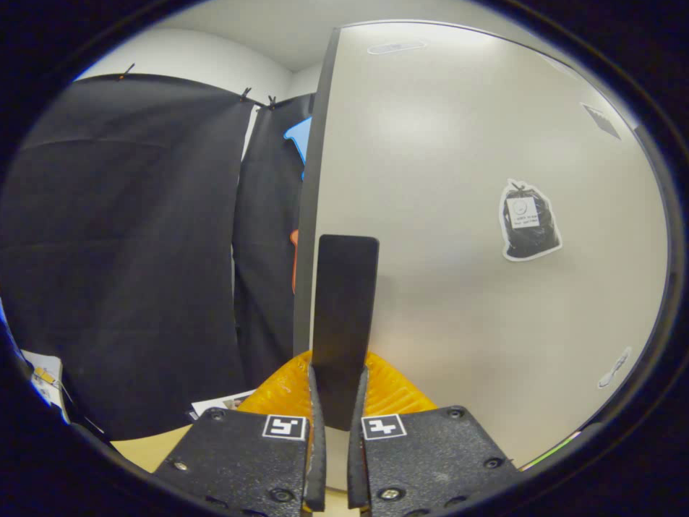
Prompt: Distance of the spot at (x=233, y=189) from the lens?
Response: That's 58.9cm.

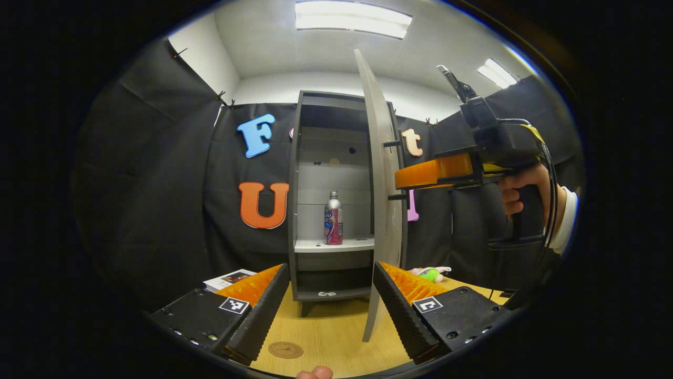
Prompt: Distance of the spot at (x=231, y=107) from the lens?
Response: That's 93.5cm.

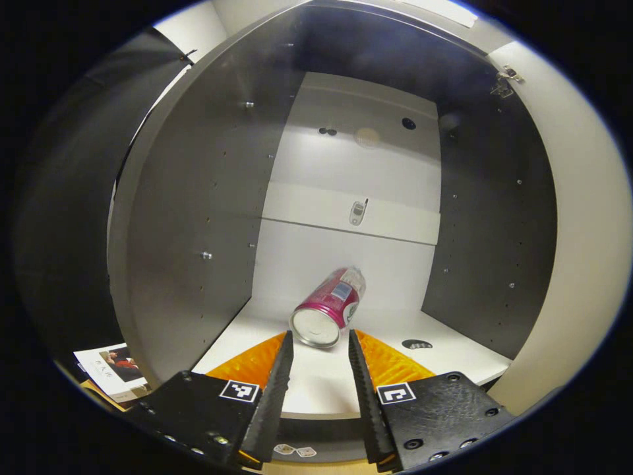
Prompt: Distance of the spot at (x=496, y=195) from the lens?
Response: That's 22.5cm.

